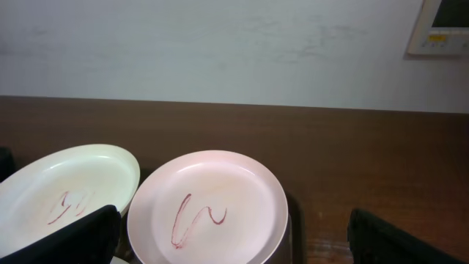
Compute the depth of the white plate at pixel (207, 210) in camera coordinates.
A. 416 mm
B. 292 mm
B
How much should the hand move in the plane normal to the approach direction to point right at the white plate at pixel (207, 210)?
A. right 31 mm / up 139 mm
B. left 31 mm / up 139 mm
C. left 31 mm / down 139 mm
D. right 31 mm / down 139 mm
C
